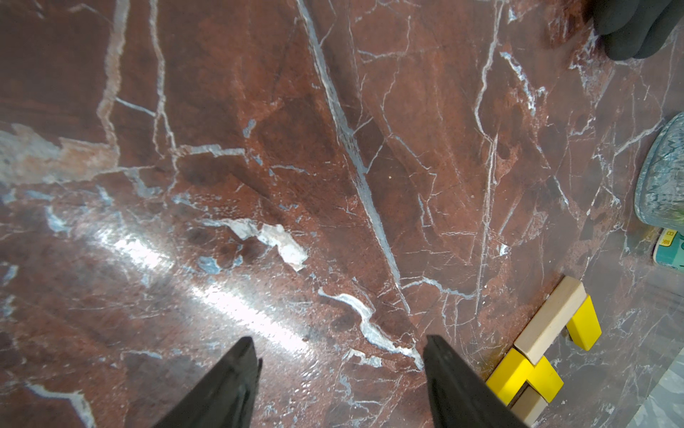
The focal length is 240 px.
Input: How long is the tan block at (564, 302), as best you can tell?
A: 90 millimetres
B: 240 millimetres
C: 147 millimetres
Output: A
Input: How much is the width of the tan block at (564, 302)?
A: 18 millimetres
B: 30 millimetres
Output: B
